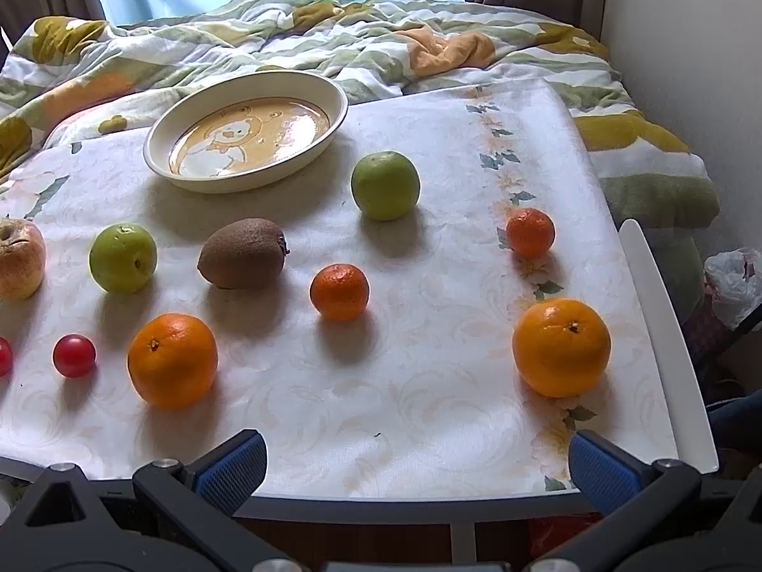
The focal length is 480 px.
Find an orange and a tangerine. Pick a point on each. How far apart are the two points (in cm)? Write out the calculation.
Orange: pixel (561, 340), depth: about 24.5 cm
Tangerine: pixel (338, 291), depth: about 28.4 cm
Difference in the image plane: about 12.7 cm
Depth difference = 28.4 - 24.5 = 3.9 cm
Total distance = sqrt(difference in the image plane^2 + depth difference^2) = sqrt(12.7^2 + 3.9^2) = 13.3 cm
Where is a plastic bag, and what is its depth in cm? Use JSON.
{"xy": [741, 276], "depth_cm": 68.0}
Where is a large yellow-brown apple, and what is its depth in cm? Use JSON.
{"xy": [11, 251], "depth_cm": 27.1}
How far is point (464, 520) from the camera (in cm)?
22.8
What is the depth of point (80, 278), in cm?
32.2
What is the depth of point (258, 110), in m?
0.445
